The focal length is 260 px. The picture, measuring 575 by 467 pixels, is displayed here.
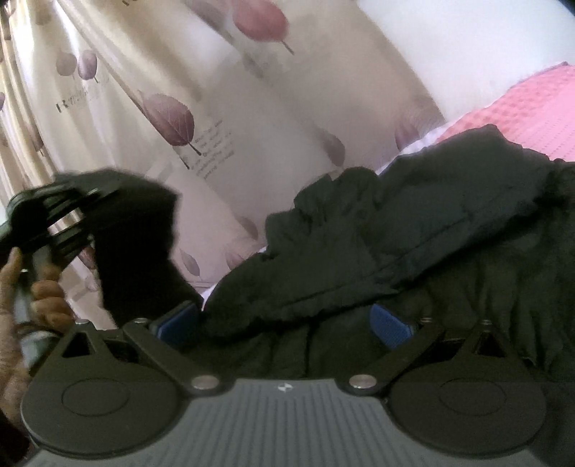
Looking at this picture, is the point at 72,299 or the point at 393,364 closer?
the point at 393,364

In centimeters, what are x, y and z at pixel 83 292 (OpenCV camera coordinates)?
(-83.3, 21.4, 87.0)

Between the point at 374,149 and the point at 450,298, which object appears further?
the point at 374,149

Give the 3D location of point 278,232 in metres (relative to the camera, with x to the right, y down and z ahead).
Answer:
(-0.009, -0.014, 0.436)

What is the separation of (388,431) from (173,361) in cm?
5.6

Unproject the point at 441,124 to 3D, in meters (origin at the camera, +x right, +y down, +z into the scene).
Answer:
(0.300, -0.221, 0.408)

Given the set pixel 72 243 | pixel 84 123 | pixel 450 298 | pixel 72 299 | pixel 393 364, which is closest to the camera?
pixel 393 364

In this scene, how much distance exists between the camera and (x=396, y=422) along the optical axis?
4.1 cm

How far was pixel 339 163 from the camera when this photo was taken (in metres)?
0.49

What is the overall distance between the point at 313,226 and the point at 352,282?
0.707ft

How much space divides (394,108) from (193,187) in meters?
0.47

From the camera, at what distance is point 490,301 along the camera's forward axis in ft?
0.33

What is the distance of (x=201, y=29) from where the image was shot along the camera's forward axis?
1.259 feet

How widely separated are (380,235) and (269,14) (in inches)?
17.23

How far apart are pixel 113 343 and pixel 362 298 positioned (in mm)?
156

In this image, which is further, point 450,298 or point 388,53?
point 388,53

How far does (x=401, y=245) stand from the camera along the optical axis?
177 millimetres

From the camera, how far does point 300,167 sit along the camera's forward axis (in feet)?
1.70

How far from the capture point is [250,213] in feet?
1.89

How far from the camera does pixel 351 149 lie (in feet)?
1.52

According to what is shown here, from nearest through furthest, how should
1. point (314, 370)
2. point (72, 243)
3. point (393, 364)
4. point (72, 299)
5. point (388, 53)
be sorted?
point (393, 364)
point (314, 370)
point (72, 243)
point (388, 53)
point (72, 299)

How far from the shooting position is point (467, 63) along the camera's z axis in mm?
333

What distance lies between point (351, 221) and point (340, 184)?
13.1 centimetres
